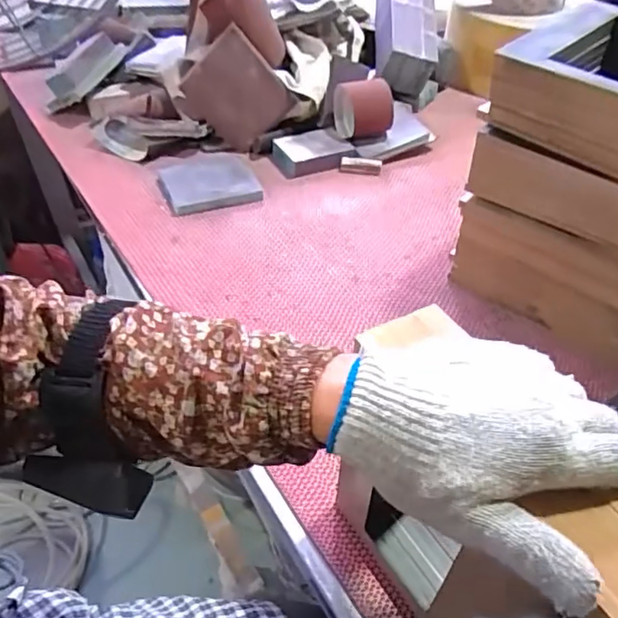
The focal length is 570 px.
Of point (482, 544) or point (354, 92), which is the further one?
point (354, 92)

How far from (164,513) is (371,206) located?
0.78 m

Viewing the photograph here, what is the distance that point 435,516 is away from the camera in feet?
0.82

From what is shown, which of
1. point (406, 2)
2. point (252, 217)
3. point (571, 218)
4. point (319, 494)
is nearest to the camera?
point (319, 494)

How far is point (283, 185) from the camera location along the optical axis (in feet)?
2.72

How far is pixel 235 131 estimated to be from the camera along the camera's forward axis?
2.883 ft

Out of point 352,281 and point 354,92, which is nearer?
point 352,281

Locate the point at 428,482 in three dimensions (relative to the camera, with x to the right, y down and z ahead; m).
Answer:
(0.054, 0.080, 0.250)

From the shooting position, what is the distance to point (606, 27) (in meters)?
0.62

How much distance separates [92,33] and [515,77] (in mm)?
688

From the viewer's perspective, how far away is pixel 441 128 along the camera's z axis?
94.6 centimetres

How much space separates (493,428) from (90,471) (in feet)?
0.71

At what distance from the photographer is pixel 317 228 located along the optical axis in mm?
757

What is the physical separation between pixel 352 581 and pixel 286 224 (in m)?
0.47

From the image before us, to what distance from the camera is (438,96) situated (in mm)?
1041

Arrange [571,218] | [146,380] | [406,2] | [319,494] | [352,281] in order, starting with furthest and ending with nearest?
[406,2], [352,281], [571,218], [319,494], [146,380]

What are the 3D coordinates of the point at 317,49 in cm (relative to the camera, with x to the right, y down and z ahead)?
(1.3, -35.2, 88.4)

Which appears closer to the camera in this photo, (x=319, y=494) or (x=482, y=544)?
(x=482, y=544)

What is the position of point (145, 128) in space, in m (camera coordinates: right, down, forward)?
(-0.228, -0.241, 0.867)

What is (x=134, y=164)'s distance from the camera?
85.0 centimetres

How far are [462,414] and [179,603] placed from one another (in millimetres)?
390

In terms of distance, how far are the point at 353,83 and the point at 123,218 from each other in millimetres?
367

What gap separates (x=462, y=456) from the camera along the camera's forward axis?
25.0 cm
